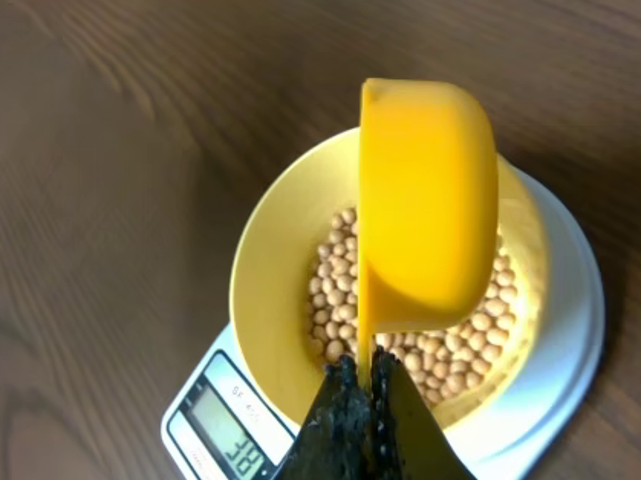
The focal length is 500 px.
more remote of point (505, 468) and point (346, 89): Point (346, 89).
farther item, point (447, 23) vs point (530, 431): Point (447, 23).
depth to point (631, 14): 9.9 inches.
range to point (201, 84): 15.4 inches.
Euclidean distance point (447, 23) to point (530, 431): 9.5 inches.
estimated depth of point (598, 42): 10.0 inches.
